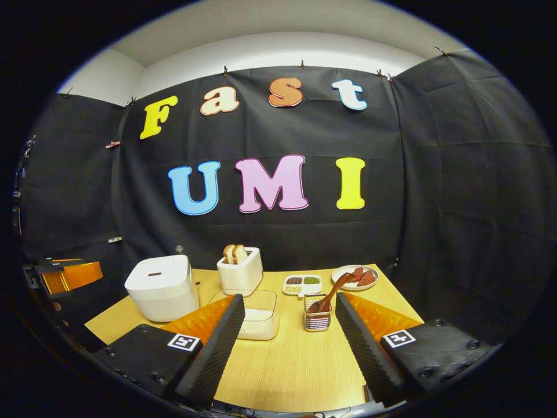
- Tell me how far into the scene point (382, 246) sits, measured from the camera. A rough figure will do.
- about 96 centimetres
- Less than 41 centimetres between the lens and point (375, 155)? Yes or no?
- no
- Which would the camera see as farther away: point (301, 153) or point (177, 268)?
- point (301, 153)
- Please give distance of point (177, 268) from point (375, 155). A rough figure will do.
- about 113 centimetres
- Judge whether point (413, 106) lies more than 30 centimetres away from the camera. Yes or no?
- yes
